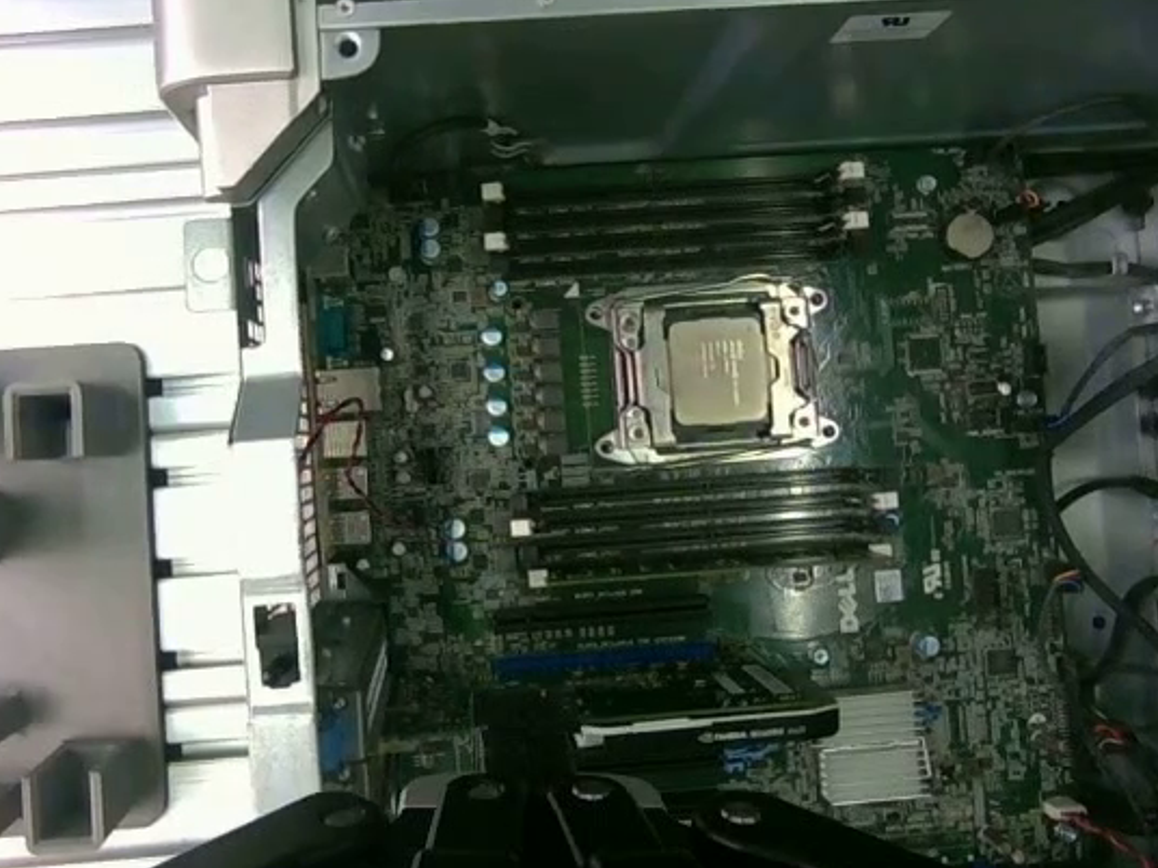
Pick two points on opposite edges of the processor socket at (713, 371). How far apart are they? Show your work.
Real size ~ 8.4 cm
Edges: (615, 379), (813, 363)
Apparent size = sqrt((813 - 615)**2 + (379 - 363)**2) = 199 px
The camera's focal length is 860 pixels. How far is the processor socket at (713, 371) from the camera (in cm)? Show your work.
Distance = focal length * real size / apparent size = 860 * 8.4 / 199 = 36.3 cm
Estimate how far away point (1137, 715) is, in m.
0.358
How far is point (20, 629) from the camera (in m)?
0.364
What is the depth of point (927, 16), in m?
0.239
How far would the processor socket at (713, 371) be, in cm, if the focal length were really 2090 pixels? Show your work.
Distance = focal length * real size / apparent size = 2090 * 8.4 / 199 = 88.2 cm
